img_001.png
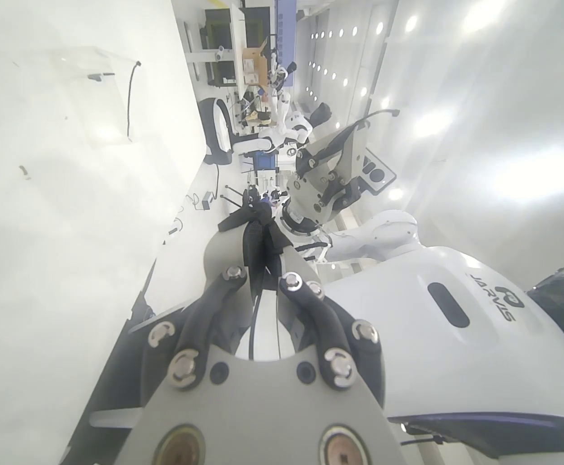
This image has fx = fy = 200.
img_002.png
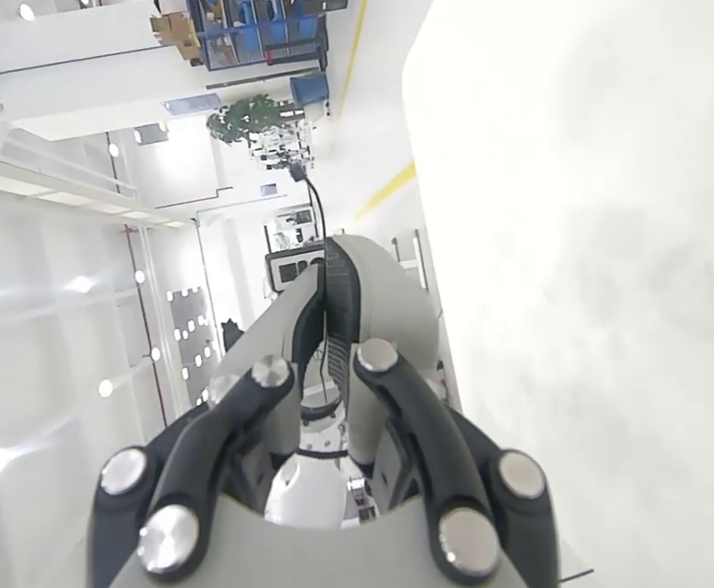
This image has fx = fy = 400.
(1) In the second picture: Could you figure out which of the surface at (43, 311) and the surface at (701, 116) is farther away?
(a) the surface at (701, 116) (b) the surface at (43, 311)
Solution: b
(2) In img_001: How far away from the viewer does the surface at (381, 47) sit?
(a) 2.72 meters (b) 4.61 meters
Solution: b
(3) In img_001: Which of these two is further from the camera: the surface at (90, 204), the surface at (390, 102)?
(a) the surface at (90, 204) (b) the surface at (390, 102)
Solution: b
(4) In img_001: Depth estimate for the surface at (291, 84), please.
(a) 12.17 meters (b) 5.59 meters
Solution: b
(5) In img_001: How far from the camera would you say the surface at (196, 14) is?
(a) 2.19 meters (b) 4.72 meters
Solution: a
